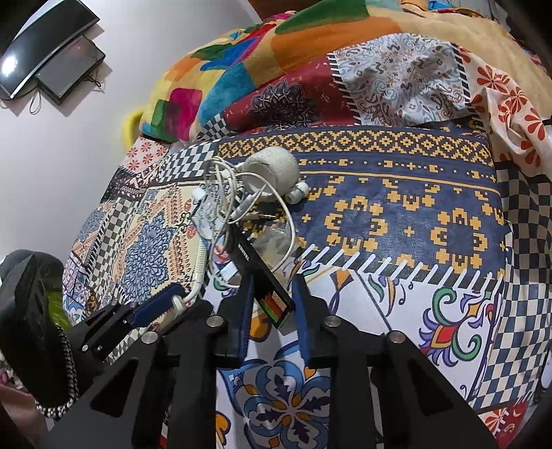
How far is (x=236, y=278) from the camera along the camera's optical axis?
5.66 inches

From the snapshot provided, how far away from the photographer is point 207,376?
52 mm

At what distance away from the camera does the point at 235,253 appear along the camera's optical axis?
5.35 inches

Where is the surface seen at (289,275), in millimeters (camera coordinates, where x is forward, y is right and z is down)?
(136, 13, 30)

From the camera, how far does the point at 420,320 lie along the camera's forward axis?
0.085 metres

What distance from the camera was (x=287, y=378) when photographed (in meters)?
0.105

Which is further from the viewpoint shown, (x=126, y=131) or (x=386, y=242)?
(x=126, y=131)

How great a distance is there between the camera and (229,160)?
226 millimetres

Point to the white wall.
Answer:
(69,165)

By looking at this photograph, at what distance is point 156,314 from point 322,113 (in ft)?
0.943

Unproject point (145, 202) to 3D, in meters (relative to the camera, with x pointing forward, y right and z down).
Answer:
(0.315, -0.210, -0.044)

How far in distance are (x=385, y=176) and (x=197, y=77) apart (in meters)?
0.533

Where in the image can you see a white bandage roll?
(276,165)

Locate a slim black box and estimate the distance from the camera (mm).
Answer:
(256, 269), 116 mm

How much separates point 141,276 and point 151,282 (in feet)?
0.099

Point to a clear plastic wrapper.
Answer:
(276, 238)

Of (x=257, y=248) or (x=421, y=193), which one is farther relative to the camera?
(x=257, y=248)

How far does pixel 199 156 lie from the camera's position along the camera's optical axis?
0.266m

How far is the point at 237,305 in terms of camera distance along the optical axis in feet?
0.291

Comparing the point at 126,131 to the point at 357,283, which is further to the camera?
the point at 126,131

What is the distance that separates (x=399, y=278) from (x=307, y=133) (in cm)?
14.8
